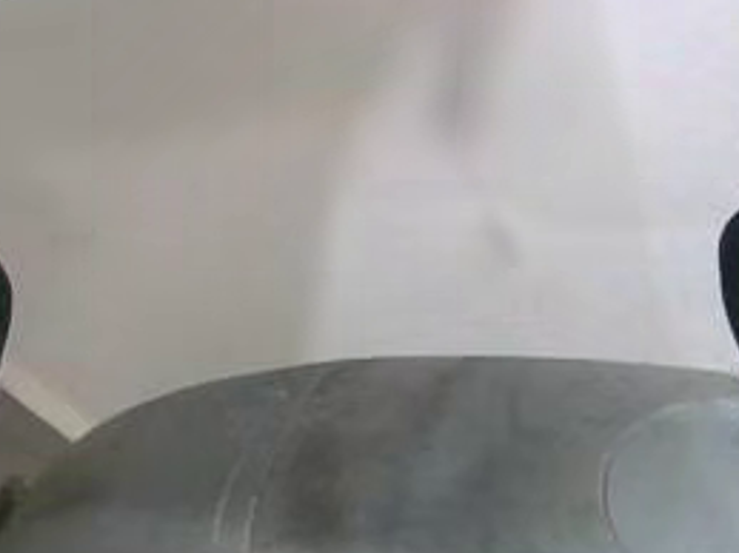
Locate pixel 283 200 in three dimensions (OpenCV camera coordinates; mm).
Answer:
(-43, -38, 576)

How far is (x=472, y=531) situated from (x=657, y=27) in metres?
0.229

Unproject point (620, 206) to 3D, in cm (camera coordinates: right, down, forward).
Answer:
(10.6, -3.0, 50.1)

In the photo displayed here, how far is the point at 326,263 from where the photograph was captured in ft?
1.959

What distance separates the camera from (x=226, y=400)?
1.227 feet

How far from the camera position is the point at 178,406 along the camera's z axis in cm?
39.2

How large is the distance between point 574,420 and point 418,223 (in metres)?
0.280

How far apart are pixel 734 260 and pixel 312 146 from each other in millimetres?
444

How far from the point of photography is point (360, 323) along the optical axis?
2.038 feet

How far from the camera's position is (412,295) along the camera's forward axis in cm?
59.0

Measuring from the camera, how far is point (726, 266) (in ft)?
0.356

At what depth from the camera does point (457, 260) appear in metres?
0.561

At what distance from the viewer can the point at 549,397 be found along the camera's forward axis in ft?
0.957

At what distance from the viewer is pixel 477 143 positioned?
0.504 meters

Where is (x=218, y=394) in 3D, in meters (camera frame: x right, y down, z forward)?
(-0.050, 0.038, 0.383)
